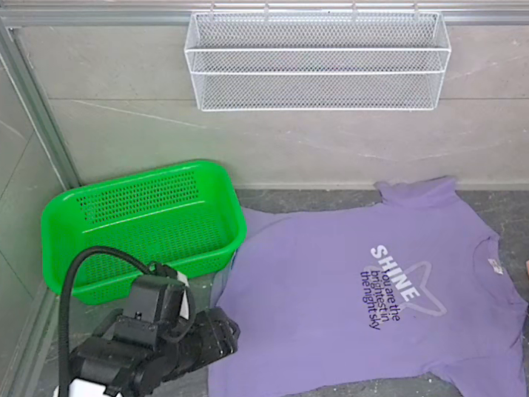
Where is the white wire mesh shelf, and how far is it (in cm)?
(226, 67), 89.7 cm
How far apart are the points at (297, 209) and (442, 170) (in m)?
0.34
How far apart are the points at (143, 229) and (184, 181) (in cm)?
13.5
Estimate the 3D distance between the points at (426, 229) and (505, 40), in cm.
40.6
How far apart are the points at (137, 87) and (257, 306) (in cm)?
48.9
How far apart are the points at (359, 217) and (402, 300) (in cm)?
23.7
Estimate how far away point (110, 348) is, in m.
0.56
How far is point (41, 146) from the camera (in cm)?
112.2
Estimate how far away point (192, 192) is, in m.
1.18
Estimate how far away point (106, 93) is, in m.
1.08
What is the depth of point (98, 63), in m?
1.02
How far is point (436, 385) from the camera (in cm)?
93.0
